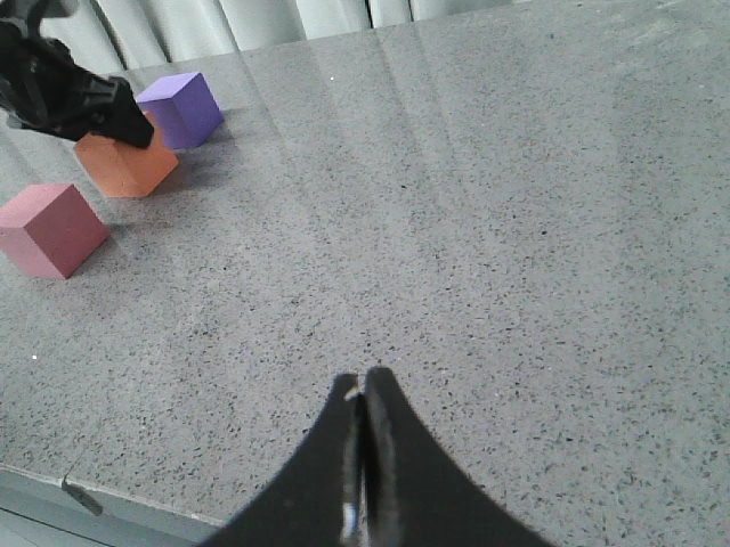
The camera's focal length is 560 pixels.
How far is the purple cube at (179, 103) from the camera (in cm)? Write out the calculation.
Physical size ≈ 8.2 cm
Opposite edges: (162, 78), (204, 140)
Apparent size = √((204 - 162)² + (140 - 78)²) = 75 px
Distance = focal length · physical size / apparent size = 560 · 8.2 / 75 = 61.2 cm
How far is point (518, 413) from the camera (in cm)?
27.0
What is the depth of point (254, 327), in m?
0.37
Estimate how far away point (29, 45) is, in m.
0.43
